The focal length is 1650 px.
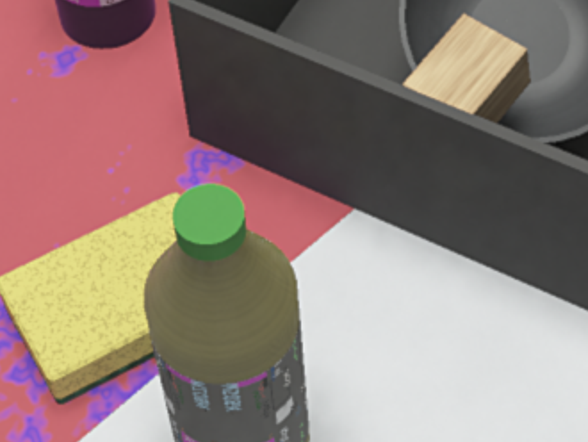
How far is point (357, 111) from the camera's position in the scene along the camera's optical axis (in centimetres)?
85.0

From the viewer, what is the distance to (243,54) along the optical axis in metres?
0.864

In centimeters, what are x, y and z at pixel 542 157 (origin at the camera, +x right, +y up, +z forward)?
(12.1, 3.1, 79.9)

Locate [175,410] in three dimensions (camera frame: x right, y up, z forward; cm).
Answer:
(-5.6, -8.9, 77.9)

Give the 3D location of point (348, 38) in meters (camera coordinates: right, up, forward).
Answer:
(0.033, 0.110, 0.994)

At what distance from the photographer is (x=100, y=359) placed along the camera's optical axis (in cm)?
85.3

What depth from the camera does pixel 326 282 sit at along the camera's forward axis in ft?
2.966

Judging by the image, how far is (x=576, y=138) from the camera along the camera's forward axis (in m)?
0.941

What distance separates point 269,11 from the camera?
38.46 inches

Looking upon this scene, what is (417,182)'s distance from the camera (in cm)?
87.4

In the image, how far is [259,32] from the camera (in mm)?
847

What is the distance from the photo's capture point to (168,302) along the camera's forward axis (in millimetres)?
711
